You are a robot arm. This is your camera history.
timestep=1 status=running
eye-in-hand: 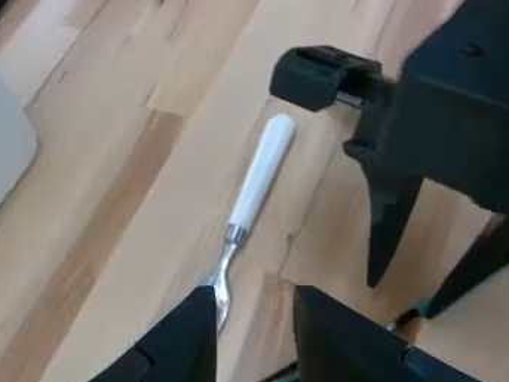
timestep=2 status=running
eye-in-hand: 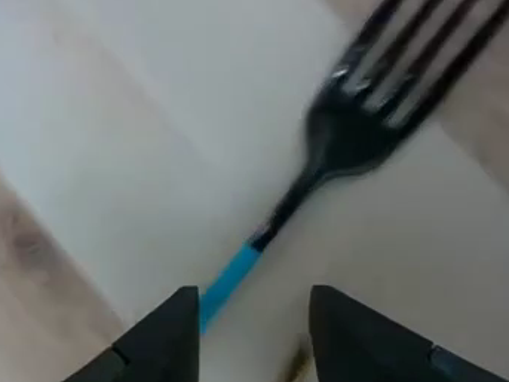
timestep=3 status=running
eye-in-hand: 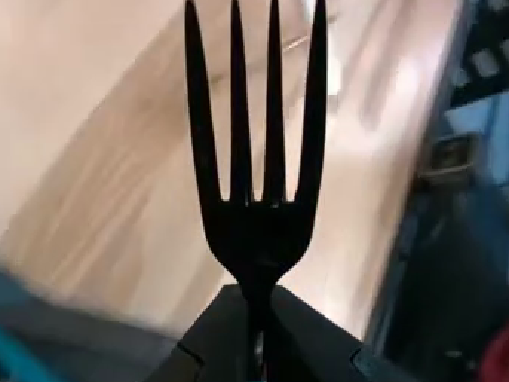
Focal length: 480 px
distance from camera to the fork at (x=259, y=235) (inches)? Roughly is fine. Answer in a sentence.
That's 4 inches.
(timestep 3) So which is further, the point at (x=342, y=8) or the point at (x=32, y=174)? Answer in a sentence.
My answer is the point at (x=342, y=8).
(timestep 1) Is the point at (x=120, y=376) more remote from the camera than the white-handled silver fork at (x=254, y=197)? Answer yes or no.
No.
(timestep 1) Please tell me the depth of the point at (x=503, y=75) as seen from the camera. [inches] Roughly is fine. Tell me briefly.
Estimated at 5 inches.
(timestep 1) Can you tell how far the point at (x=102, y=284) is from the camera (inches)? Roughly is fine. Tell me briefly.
Roughly 11 inches from the viewpoint.
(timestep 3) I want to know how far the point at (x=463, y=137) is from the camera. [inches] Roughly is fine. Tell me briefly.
Depth: 17 inches.
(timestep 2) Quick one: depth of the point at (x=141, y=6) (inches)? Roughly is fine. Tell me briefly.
Maybe 5 inches.
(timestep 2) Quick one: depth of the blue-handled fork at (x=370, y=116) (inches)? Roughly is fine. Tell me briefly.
About 4 inches.
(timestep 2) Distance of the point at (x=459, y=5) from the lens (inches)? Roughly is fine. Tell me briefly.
Around 4 inches.
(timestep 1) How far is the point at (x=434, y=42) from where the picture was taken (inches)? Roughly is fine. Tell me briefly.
Around 6 inches.
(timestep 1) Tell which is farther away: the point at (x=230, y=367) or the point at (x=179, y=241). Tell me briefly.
Looks like the point at (x=179, y=241).
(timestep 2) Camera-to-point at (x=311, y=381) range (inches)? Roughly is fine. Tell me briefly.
About 5 inches from the camera.
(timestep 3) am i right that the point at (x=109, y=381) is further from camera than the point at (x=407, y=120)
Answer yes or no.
No.
